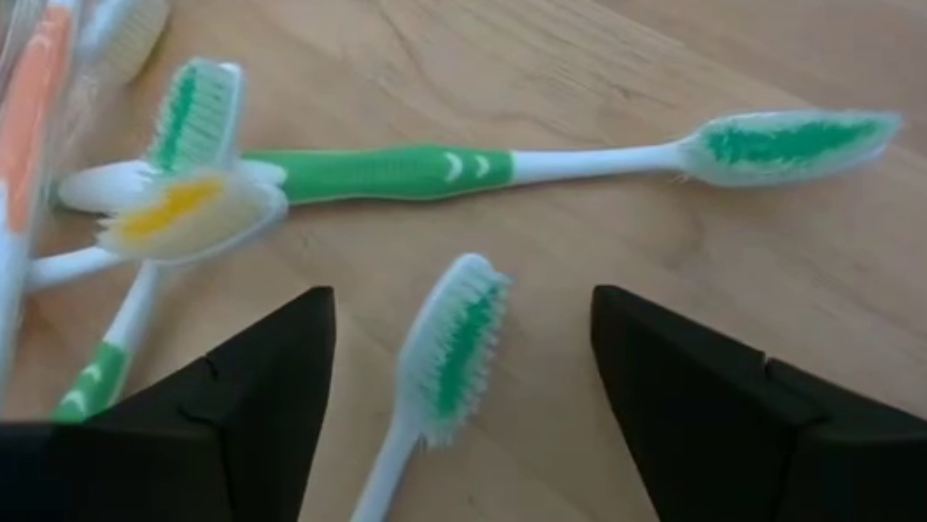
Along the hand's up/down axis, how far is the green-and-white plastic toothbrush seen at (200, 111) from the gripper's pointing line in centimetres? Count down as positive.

-3.4

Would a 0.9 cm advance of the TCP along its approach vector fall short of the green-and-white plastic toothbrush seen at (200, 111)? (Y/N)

Y

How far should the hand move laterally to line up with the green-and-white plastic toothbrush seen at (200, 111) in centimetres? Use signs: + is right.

-5.4

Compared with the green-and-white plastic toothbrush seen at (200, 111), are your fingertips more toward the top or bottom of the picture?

bottom

